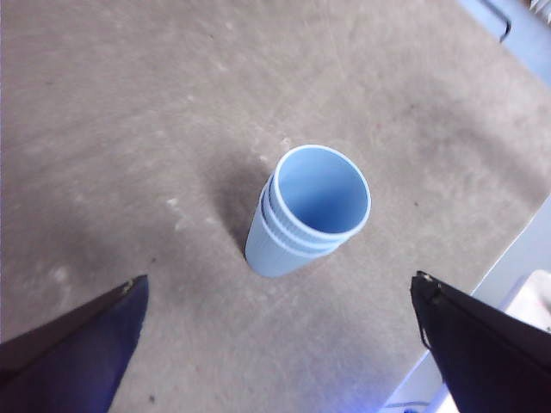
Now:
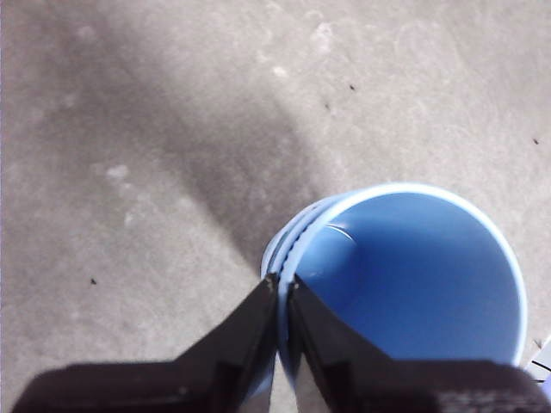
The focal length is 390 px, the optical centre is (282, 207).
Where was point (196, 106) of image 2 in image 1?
[217, 171]
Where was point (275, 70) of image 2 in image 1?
[260, 157]
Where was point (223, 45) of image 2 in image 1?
[232, 144]
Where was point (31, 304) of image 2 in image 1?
[117, 269]
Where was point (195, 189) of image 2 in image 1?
[215, 213]
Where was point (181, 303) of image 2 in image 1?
[206, 276]
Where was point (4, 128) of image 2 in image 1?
[112, 175]
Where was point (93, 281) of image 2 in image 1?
[154, 259]
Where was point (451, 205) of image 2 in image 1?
[343, 170]
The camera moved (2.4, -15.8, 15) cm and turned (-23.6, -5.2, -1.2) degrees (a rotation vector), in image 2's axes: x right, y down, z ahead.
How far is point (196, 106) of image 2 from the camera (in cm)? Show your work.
Match in image 1: (217, 171)
Lens distortion: small
Corrected for the turn = (217, 171) rotated by (23.6, 5.2, 1.2) degrees = (250, -8)
Parallax in y = -8 - 106 = -114 px
Pixels from centre = -8 - 207 = -215 px
Depth = (focal length * move down - pixels from centre * move ahead) / parallax = (390 * (-15.8) - (-215) * 15) / (-114) = (-6162 - (-3225)) / (-114) = -2937 / (-114) = 25.8 cm
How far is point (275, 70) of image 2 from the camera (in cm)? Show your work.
Match in image 1: (260, 157)
Lens distortion: small
Corrected for the turn = (260, 157) rotated by (23.6, 5.2, 1.2) degrees = (298, -27)
Parallax in y = -27 - 70 = -97 px
Pixels from centre = -27 - 207 = -234 px
Depth = (focal length * move down - pixels from centre * move ahead) / parallax = (390 * (-15.8) - (-234) * 15) / (-97) = (-6162 - (-3510)) / (-97) = -2652 / (-97) = 27.3 cm
